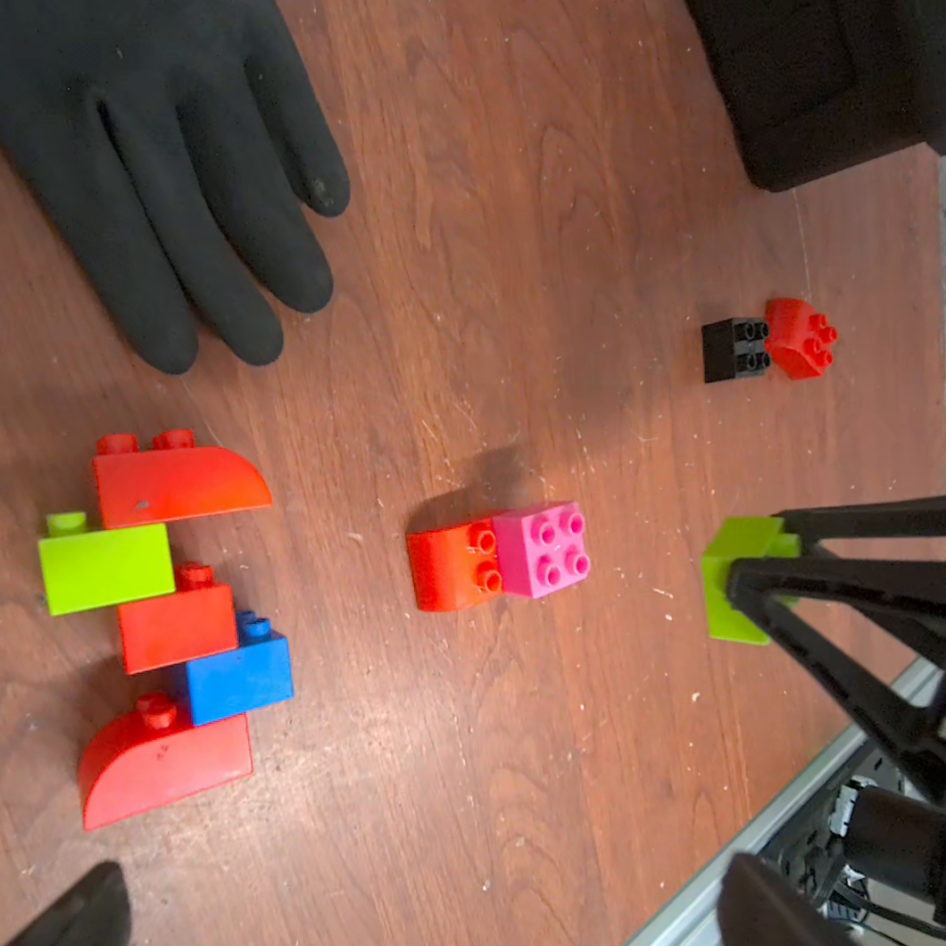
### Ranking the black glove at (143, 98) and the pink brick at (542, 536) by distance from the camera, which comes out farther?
It's the pink brick.

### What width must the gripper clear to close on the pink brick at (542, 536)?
Probably around 3.7 cm.

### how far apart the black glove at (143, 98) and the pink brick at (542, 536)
Straight line: 18.7 cm.

